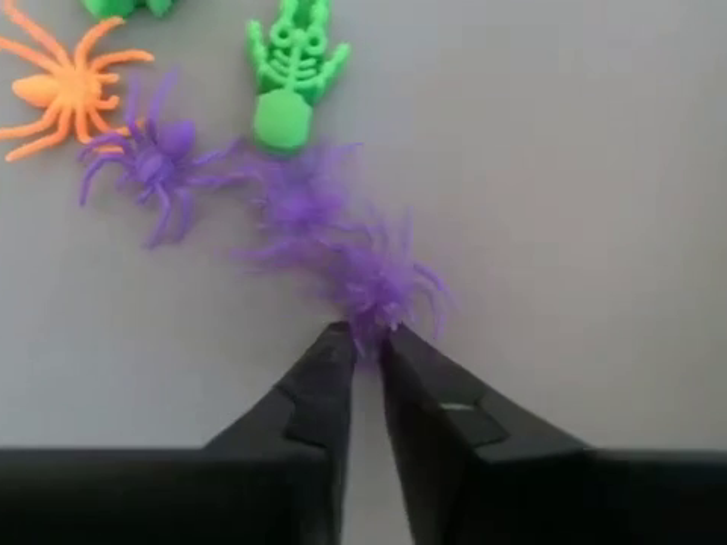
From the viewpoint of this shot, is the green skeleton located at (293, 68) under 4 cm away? No.
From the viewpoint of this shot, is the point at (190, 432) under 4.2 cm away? No.
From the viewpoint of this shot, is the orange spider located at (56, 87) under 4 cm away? No.
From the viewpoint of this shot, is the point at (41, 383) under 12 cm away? Yes.
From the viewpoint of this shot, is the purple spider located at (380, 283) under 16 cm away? Yes.
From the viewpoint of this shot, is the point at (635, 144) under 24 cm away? Yes.
